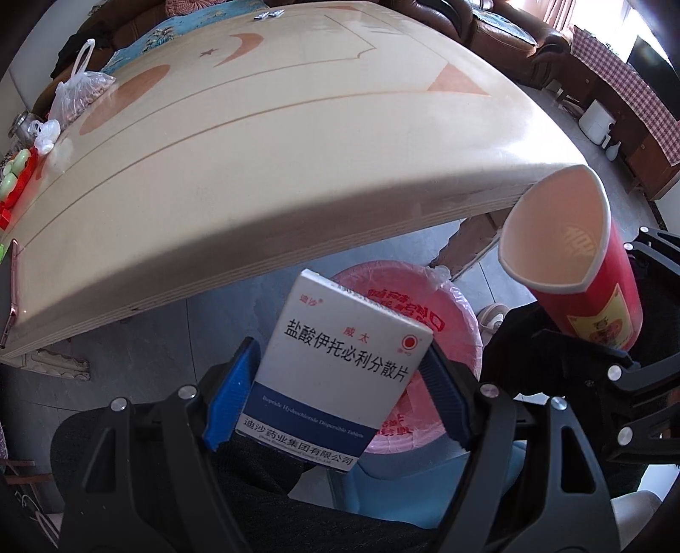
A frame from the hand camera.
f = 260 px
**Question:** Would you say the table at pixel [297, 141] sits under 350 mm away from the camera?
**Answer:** Yep

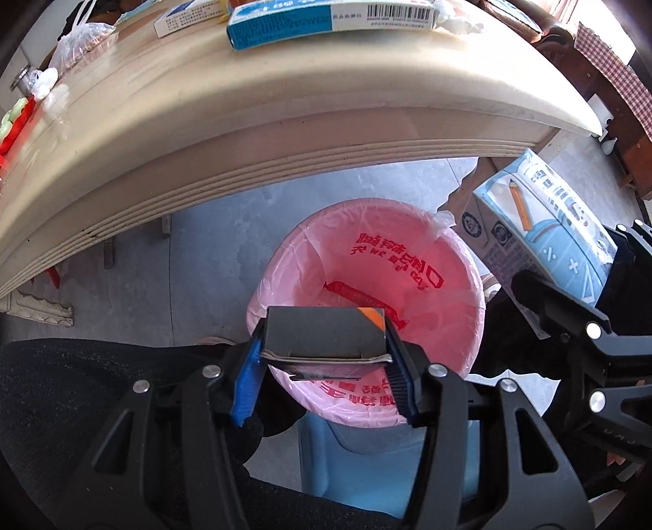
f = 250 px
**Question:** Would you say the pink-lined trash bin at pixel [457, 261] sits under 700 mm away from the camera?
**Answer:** Yep

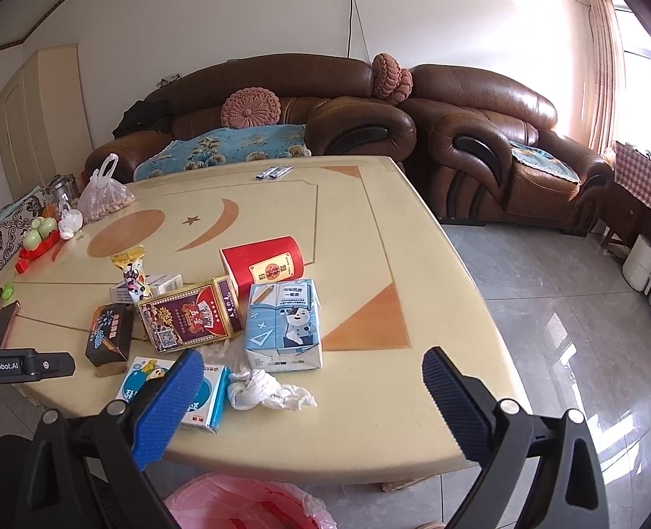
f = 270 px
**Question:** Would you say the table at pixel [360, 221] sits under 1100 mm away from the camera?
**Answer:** Yep

